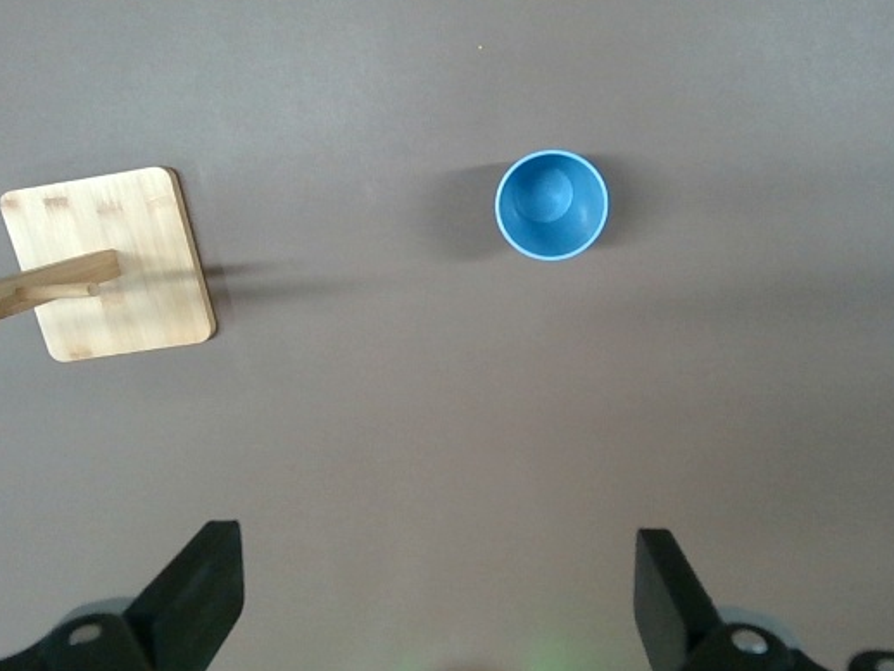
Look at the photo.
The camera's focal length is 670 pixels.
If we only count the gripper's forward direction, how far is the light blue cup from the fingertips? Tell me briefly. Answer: 0.421 m forward.
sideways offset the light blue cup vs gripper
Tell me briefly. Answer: 0.069 m right, more or less.
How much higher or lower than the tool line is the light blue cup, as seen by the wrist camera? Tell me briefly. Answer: I'd say 0.124 m up.
